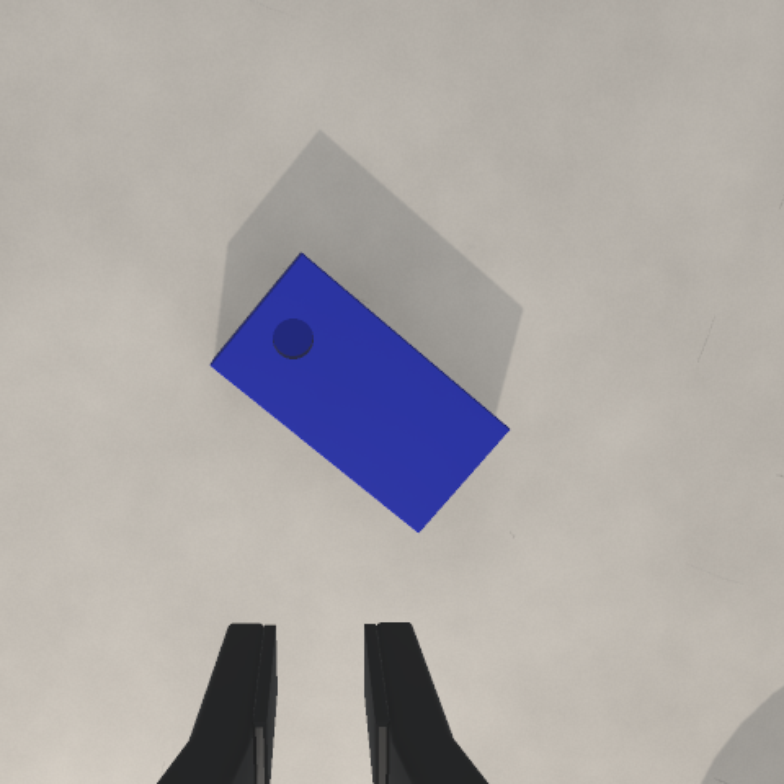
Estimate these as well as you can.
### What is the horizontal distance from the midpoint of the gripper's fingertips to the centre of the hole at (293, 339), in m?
0.04m

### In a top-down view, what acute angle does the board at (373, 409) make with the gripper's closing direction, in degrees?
40 degrees

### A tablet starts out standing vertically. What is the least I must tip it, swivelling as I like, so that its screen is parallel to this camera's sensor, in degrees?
77 degrees

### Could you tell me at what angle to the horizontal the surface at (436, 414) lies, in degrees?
0 degrees

